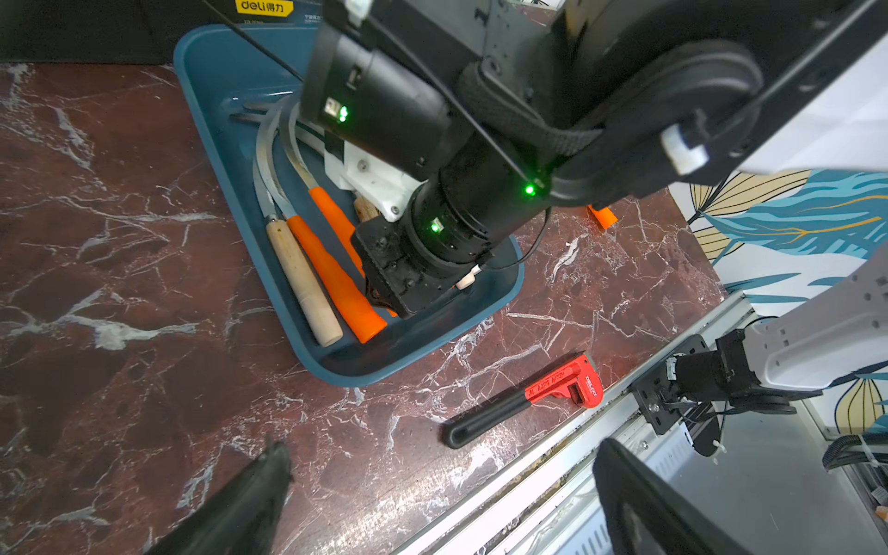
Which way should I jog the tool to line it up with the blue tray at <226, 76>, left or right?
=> left
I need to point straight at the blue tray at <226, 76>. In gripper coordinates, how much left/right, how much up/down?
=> 227 mm left, 118 mm up
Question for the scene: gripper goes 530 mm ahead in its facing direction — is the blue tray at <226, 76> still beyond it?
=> nope
